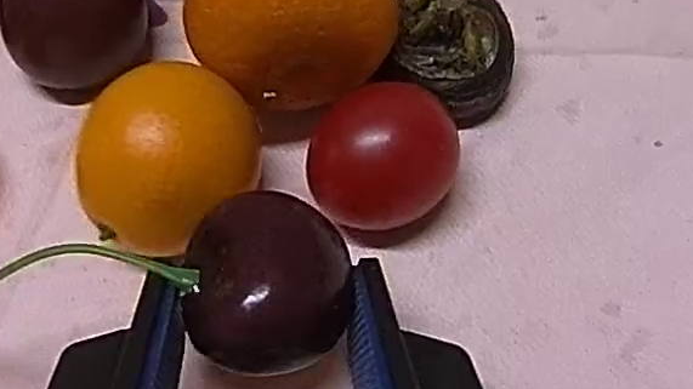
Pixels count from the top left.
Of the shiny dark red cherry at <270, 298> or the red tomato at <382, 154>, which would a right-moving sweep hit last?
The red tomato

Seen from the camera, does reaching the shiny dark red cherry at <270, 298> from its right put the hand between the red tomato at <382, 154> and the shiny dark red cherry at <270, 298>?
Yes

